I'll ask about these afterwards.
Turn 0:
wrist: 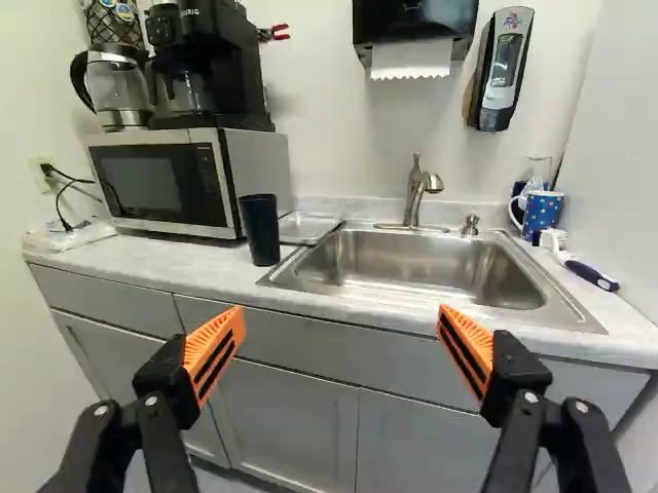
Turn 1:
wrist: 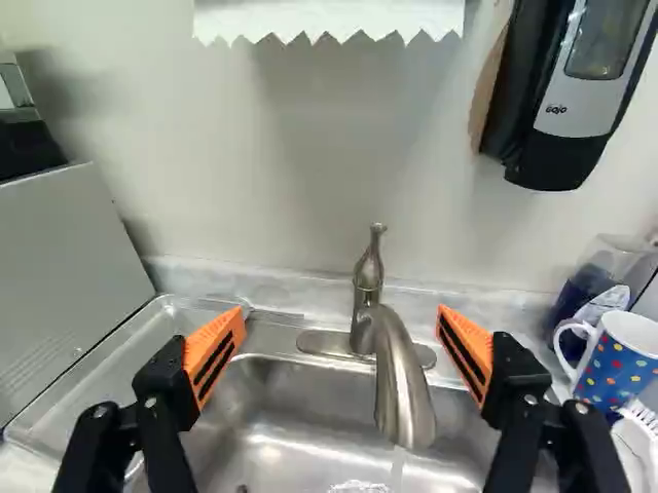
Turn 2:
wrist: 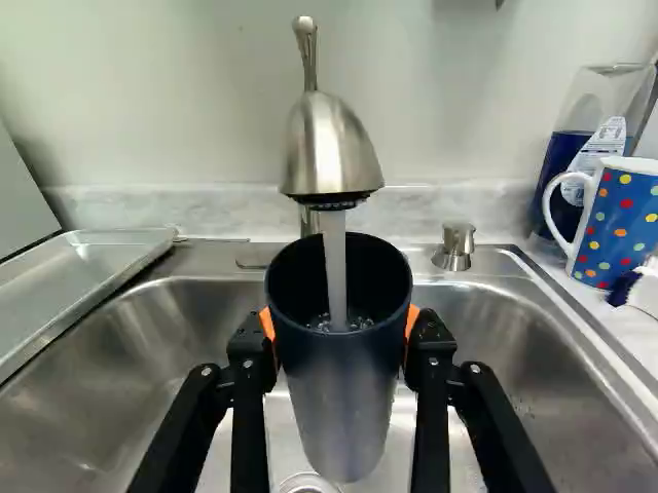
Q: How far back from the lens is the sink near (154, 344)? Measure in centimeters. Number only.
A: 35.5
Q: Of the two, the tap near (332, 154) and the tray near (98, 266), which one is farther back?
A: tray
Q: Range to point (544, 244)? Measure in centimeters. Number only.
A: 36.2
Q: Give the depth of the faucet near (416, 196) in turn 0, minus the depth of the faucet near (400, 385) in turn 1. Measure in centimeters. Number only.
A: 57.4
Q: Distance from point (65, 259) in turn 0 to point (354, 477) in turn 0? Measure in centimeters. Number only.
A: 100.4
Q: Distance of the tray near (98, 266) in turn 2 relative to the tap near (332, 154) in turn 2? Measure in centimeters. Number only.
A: 48.5
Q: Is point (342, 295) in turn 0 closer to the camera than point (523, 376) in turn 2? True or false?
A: False
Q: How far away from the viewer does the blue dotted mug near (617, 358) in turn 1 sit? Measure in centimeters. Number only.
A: 30.8
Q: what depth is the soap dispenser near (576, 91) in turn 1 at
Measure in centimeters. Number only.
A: 23.6
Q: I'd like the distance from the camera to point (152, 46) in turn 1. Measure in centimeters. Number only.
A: 36.1
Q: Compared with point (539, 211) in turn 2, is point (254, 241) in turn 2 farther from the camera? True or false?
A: True
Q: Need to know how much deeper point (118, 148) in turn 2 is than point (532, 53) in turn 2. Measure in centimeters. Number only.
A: 10.3
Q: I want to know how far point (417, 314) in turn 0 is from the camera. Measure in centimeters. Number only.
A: 42.8
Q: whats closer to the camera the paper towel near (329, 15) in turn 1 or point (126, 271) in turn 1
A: paper towel near (329, 15) in turn 1
